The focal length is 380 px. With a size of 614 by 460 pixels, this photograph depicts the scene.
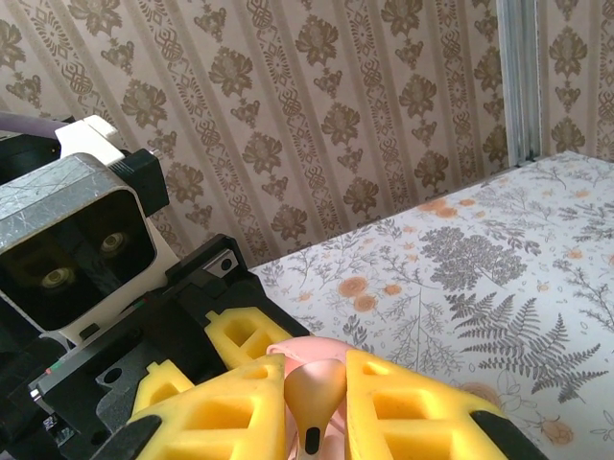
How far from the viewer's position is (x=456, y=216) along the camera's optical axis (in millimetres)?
566

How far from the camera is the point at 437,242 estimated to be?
523mm

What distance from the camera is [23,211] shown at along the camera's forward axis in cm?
9.6

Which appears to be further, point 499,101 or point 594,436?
point 499,101

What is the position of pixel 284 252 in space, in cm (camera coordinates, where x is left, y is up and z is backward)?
(4.8, -4.3, -71.5)

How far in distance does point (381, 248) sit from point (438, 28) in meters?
0.37

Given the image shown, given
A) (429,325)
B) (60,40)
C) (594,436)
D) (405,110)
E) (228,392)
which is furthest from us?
(405,110)

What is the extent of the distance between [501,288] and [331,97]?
39.3 cm

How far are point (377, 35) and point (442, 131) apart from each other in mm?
206

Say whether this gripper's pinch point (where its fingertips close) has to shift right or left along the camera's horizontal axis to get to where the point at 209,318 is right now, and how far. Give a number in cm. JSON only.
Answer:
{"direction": "left", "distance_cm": 3.9}

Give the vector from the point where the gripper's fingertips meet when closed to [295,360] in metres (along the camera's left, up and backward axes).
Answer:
(0.005, -0.002, -0.014)

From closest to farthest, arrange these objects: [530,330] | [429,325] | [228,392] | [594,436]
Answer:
[228,392]
[594,436]
[530,330]
[429,325]

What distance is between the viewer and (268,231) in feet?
2.27

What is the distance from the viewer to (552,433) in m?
0.27

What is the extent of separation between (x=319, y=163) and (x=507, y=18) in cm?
38.5

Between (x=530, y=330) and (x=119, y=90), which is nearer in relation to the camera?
(x=530, y=330)

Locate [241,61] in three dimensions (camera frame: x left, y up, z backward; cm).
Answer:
(10.5, 25.7, -57.1)

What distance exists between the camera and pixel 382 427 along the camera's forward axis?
0.194ft

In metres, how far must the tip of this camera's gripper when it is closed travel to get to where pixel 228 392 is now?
0.03

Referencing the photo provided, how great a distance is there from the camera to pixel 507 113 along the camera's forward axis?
68.3cm

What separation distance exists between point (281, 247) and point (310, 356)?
1.989 ft

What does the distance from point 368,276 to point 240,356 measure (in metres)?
0.39

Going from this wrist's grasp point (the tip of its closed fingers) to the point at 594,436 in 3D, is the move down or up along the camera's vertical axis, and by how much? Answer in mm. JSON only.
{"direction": "down", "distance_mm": 111}

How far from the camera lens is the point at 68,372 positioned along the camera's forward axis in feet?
0.41

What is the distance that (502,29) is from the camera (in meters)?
0.62

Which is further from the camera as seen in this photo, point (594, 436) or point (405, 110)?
point (405, 110)

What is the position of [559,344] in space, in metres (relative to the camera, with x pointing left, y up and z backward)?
(-0.223, -0.103, -0.331)
